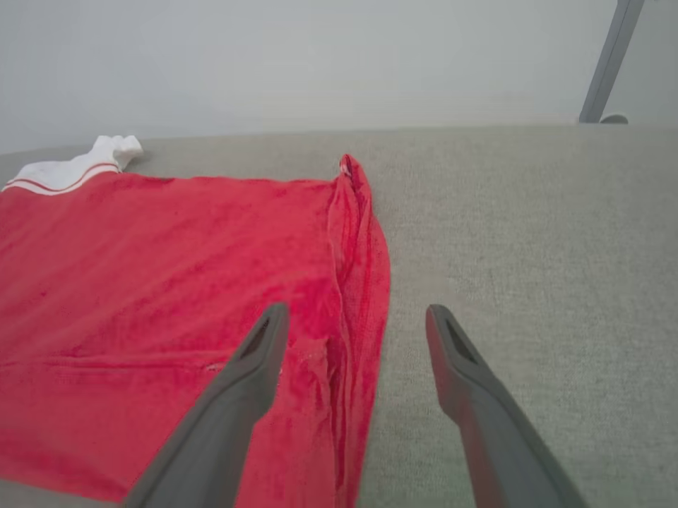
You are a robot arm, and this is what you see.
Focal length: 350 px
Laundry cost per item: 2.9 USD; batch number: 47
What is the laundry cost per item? 2.9 USD
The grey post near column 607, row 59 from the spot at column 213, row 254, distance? Best guess: 54.0 cm.
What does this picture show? A piece of red fabric with a white part at one end lies on a grey surface, with two dark gripper fingers reaching in from the bottom of the view.
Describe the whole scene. A red cloth item, possibly a garment, is spread over the left side of a grey, textured surface, with a white section trimmed in red at its far left. Two dark gripper fingers extend up from the bottom edge, and the right side of the surface is bare. Behind it is a plain pale background with a slanted grey post at the upper right.
